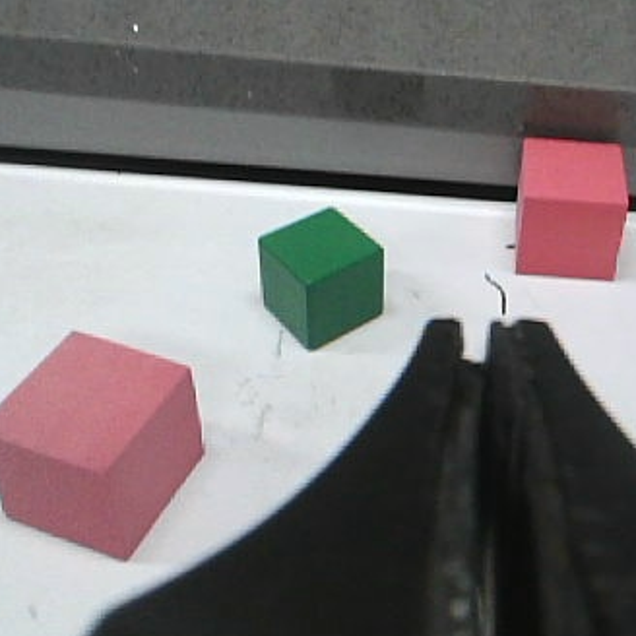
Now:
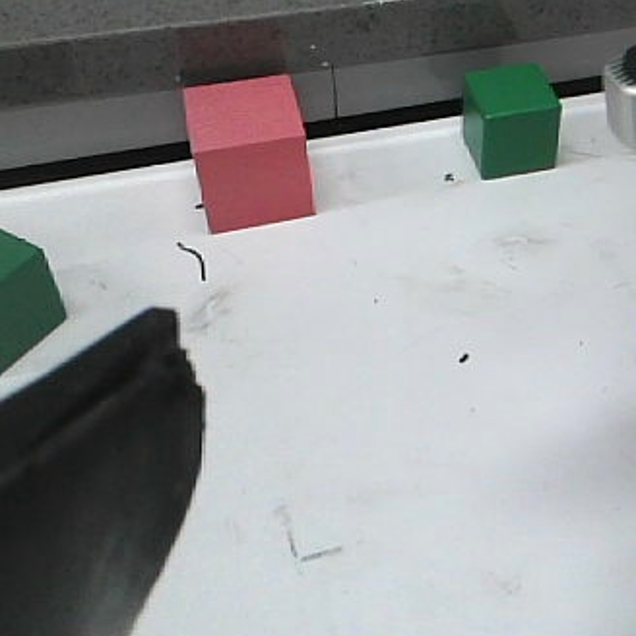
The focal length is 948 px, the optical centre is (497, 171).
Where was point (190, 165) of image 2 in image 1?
[512, 208]
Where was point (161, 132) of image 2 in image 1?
[493, 173]
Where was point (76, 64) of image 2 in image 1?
[442, 96]
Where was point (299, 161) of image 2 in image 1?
[613, 229]
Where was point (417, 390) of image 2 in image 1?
out of view
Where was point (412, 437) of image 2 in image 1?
out of view
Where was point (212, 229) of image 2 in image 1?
[518, 270]
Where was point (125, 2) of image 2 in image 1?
[493, 52]
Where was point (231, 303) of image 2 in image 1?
hidden
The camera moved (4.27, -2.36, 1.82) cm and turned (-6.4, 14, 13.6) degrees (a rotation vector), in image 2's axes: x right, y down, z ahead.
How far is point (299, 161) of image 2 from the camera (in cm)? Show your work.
Same point in image 1: (613, 229)
Lens distortion: small
With the camera's turn undone = (613, 229) rotated by (6.4, -14, -13.6) degrees = (380, 122)
Disparity in x = 380 - 299 = 81 px
Pixels from centre = 380 - 497 = -117 px
Depth = (focal length * move right - pixels from centre * move ahead) / disparity = (948 * 4.27 - (-117) * 1.82) / 81 = (4047.96 - (-212.94)) / 81 = 4260.9 / 81 = 52.6 cm
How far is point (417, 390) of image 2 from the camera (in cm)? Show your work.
Same point in image 1: out of view, so can't triangulate
Estimated depth ≈ 46.2 cm
